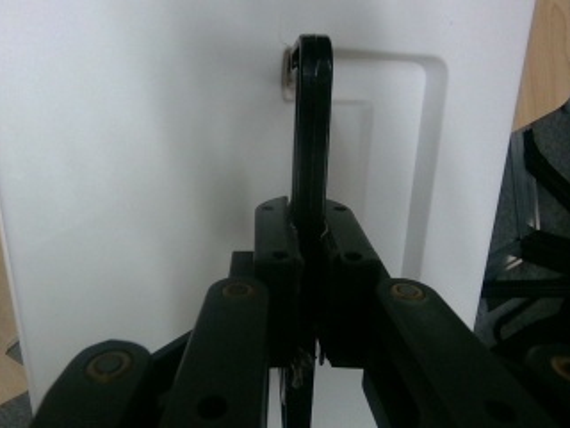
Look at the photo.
### i need the depth for the white lid seen at (154, 161)
A rough figure will do. Use a full sentence.
By my estimate, the white lid seen at (154, 161) is 7 inches from the camera.

### need distance point (253, 366) to the white lid seen at (154, 161)
A rough figure will do. Use a full sentence.
Point (253, 366) and the white lid seen at (154, 161) are 6 inches apart.

### Tell me the distance from the viewpoint to point (159, 161). A rough figure will do. Use a full sentence.
By my estimate, point (159, 161) is 7 inches from the camera.

### What's the distance from my viewpoint to point (394, 82)? A rough figure will do. Use a full sentence.
The distance from the camera to point (394, 82) is 8 inches.

### Pick the nearer of point (207, 336) and point (102, 289). Use a full sentence.
Looking at point (207, 336) and point (102, 289), what sits nearer the lens is point (207, 336).

### Depth of point (390, 337) from the viewer? A rough figure will do. Use a full sentence.
The scene depth at point (390, 337) is 3 inches.

### How long would a straight line from point (394, 82) to point (325, 334) be? A rough figure will do. Use a full sentence.
distance from point (394, 82) to point (325, 334) is roughly 6 inches

### How far away from the viewer does point (253, 366) sit? A rough figure will do. Use a full sentence.
The image puts point (253, 366) at a depth of 2 inches.

